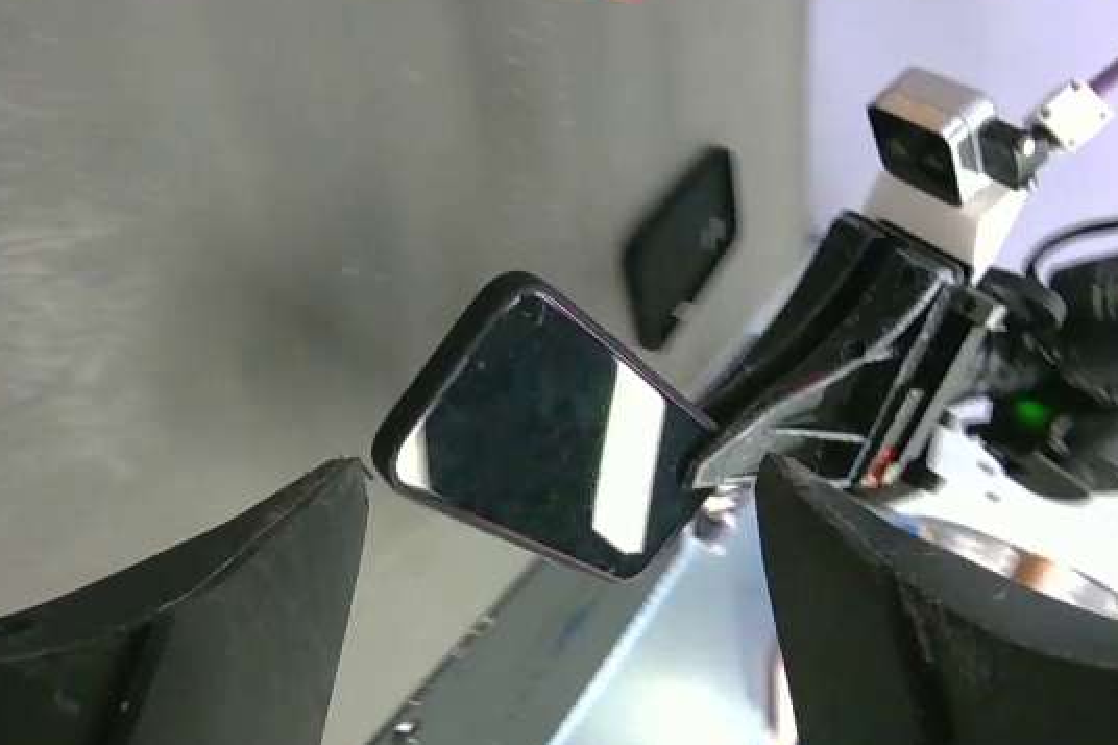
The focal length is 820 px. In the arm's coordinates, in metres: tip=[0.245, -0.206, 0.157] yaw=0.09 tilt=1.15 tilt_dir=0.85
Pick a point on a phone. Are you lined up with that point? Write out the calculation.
Phone: pixel (535, 433)
Where the gripper would land if it went straight down: (120, 392)
Offset right in the picture ≈ 0.087 m
Offset up in the picture ≈ -0.020 m
Picture right, in the arm's axes = (cos(yaw), sin(yaw)) = (cos(0.09), sin(0.09)) = (0.996, 0.090)
Picture up, in the arm's axes = (-sin(yaw), cos(yaw)) = (-0.090, 0.996)
Move = offset right × picture right + offset up × picture up = 0.087 × (0.996, 0.090) + (-0.020) × (-0.090, 0.996) = (0.088, -0.012) m
Goal = tip + move = (0.245, -0.206) + (0.088, -0.012) = (0.333, -0.218) m
Distance to move = √(0.088² + (-0.012)²) = 0.089 m
Lined up (within 0.02 m)? 0.089 ≥ 0.02, so no
